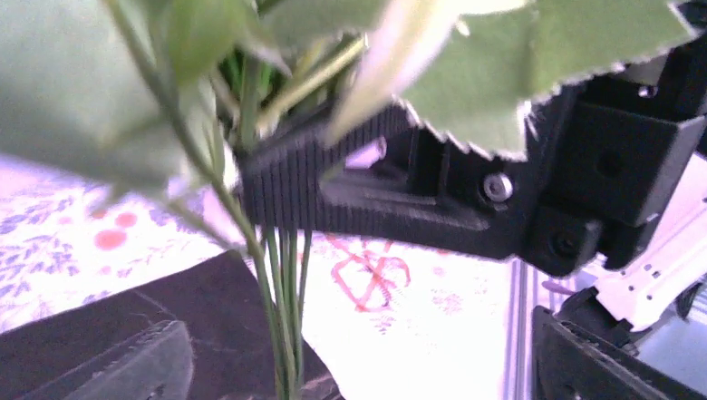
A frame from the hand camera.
Prompt: I want to know how far the spot at (33, 192) is from the camera. I need it in cm.
Response: 55.8

Prompt: Is the spot at (143, 227) nearer than 90 cm to the camera or not?
Response: yes

Prompt: Is the spot at (460, 234) more than 23 cm from where the picture was taken?
Response: no

Prompt: what's the gap in depth from the spot at (336, 115) to the spot at (612, 339)
I need it in cm.
Response: 36.8

Prompt: Of the spot at (525, 210) and the spot at (652, 378), which is a longer way from the camera?
Response: spot at (525, 210)

Prompt: Please compute the straight-line distance between the spot at (460, 234) and the spot at (652, 378). I need it in cm.
Response: 4.8

